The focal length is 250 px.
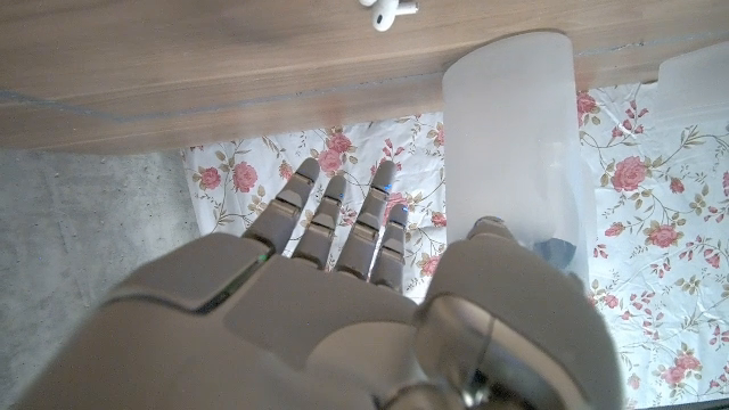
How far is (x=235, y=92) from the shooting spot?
11.58 inches

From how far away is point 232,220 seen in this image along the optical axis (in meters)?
0.644

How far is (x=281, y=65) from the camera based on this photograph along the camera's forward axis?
24.0 centimetres

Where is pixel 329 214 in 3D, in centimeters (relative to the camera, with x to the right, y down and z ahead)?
(-2.3, 0.1, 15.1)

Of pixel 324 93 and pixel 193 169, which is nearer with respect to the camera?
pixel 324 93

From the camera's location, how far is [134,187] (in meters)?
0.592

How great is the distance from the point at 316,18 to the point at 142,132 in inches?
15.61

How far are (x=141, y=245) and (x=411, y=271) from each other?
2.157 ft

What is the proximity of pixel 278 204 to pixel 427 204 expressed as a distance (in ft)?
1.824

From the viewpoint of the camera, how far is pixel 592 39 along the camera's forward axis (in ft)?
0.958

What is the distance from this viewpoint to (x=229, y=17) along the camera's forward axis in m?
0.165

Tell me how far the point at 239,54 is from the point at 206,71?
4.7 cm

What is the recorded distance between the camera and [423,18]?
0.645 ft

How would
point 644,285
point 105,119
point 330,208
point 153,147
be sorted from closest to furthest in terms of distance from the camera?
point 330,208 < point 105,119 < point 153,147 < point 644,285

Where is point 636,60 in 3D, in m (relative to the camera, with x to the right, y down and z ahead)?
(0.430, -0.227, 0.407)

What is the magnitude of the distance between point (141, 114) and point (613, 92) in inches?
36.74

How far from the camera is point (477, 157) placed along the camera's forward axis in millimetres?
281

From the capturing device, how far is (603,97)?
0.608 metres

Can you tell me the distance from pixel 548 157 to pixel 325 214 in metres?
0.239

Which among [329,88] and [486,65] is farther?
[329,88]

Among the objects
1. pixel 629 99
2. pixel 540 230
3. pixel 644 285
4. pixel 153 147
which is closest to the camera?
pixel 540 230

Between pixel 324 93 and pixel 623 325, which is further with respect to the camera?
pixel 623 325

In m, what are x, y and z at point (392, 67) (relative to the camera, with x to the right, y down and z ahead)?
(0.026, -0.152, 0.285)
